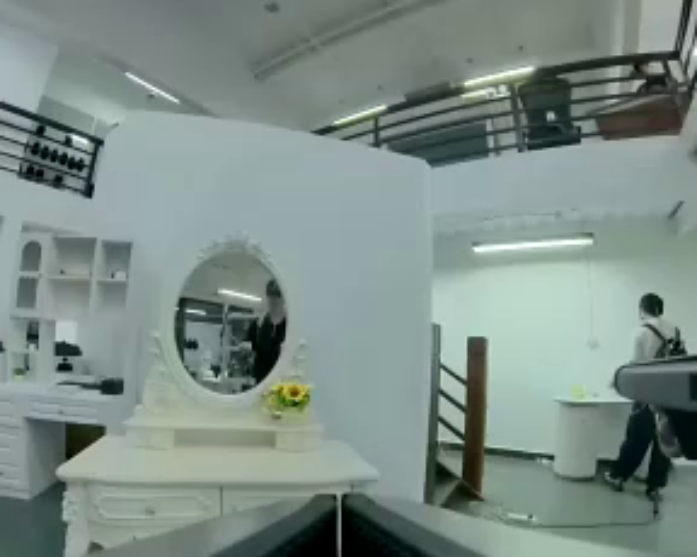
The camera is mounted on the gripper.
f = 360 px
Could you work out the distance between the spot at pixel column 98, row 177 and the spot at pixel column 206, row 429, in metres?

around 3.83 meters

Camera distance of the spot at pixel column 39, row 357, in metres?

around 2.19 meters

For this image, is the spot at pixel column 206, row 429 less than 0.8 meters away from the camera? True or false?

false

